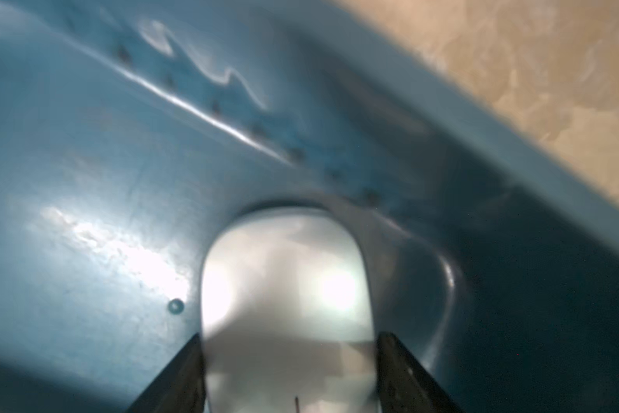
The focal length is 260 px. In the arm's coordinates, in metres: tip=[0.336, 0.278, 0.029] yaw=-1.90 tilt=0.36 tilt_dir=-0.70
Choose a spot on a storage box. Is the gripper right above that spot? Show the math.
Storage box: pixel (47, 140)
Spot straight below the gripper: (296, 350)
Error right in the picture ~ -0.083 m
Error up in the picture ~ 0.069 m
Picture right, in the arm's axes = (cos(yaw), sin(yaw)) = (cos(-1.90), sin(-1.90)) = (-0.323, -0.946)
Picture up, in the arm's axes = (-sin(yaw), cos(yaw)) = (0.946, -0.323)
Move = error right * picture right + error up * picture up = -0.083 * (-0.323, -0.946) + 0.069 * (0.946, -0.323) = (0.092, 0.056) m
New position = tip + move = (0.336, 0.278) + (0.092, 0.056) = (0.428, 0.334) m
Length of the move = sqrt(0.092**2 + 0.056**2) = 0.108 m
Lined up (within 0.02 m)? 0.108 >= 0.02, so no
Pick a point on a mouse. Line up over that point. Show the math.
Mouse: pixel (290, 289)
Spot straight below the gripper: (296, 350)
Error right in the picture ~ -0.003 m
Error up in the picture ~ 0.025 m
Picture right, in the arm's axes = (cos(yaw), sin(yaw)) = (cos(-1.90), sin(-1.90)) = (-0.323, -0.946)
Picture up, in the arm's axes = (-sin(yaw), cos(yaw)) = (0.946, -0.323)
Move = error right * picture right + error up * picture up = -0.003 * (-0.323, -0.946) + 0.025 * (0.946, -0.323) = (0.025, -0.005) m
New position = tip + move = (0.336, 0.278) + (0.025, -0.005) = (0.361, 0.273) m
Length of the move = sqrt(0.025**2 + (-0.005)**2) = 0.025 m
Already lined up (within 0.02 m)? 0.025 >= 0.02, so no
